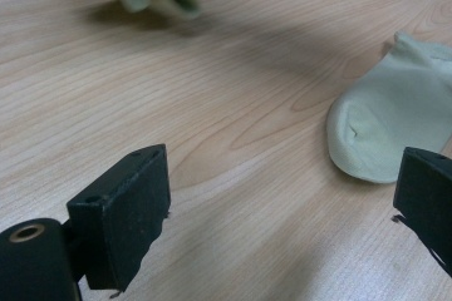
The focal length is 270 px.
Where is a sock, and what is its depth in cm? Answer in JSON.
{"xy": [407, 103], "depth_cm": 18.7}
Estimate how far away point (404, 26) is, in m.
0.271
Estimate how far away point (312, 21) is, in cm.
24.2
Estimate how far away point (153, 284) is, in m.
0.102
